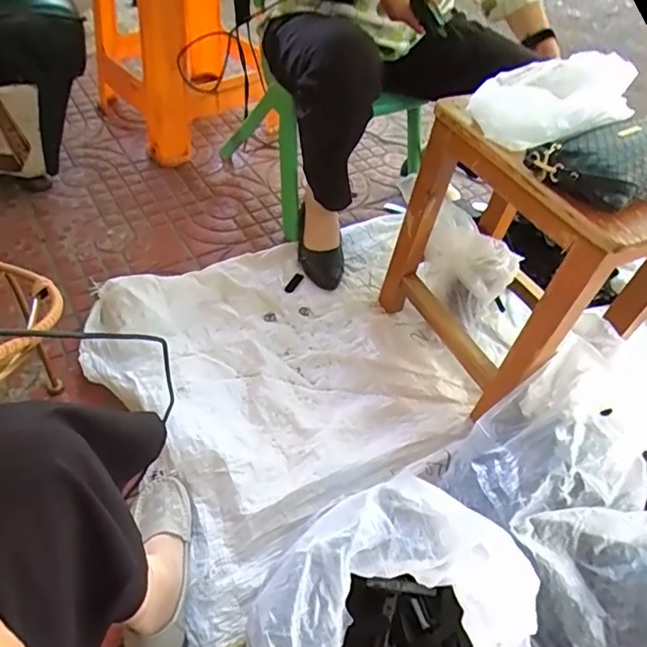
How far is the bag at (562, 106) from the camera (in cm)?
65.6
